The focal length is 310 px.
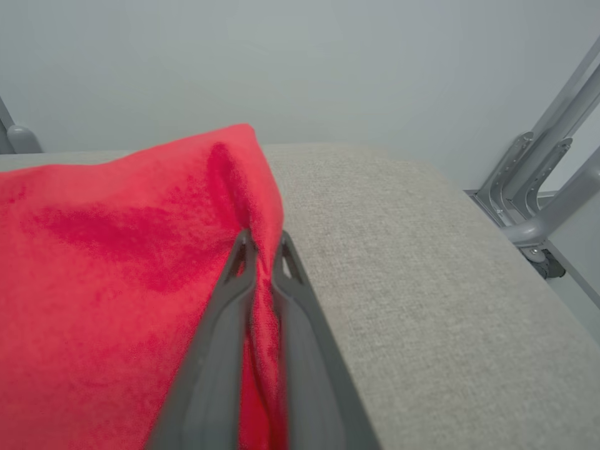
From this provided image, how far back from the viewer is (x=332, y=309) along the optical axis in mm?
162

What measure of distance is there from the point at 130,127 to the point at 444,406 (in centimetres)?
54.1

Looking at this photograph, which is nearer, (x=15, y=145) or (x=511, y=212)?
(x=15, y=145)

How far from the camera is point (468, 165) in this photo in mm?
685

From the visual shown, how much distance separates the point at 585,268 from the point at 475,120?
12.95 inches

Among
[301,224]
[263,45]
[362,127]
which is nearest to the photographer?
[301,224]

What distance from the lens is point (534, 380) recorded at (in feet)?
0.52

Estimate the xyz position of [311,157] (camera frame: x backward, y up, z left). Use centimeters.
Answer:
(-26.5, 5.8, -0.9)

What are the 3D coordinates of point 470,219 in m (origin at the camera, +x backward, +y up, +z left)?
(-0.241, 0.005, -0.127)

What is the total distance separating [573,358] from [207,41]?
0.49 meters

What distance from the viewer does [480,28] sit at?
1.572 ft

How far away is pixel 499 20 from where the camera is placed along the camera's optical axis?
1.560 ft

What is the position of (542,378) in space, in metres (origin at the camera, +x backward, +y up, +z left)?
(-0.160, -0.077, -0.121)

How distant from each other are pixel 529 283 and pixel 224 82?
0.45 m

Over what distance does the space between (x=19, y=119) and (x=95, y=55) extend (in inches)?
6.97

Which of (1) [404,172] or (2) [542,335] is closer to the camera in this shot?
(2) [542,335]

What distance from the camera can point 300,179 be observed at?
0.775ft

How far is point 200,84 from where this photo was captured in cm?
45.2

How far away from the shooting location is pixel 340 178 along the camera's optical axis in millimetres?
246

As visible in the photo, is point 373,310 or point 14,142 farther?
point 14,142

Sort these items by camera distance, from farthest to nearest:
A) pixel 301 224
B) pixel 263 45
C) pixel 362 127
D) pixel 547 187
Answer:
pixel 547 187 → pixel 362 127 → pixel 263 45 → pixel 301 224

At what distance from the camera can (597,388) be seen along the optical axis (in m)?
0.16

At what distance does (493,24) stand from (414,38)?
122 millimetres
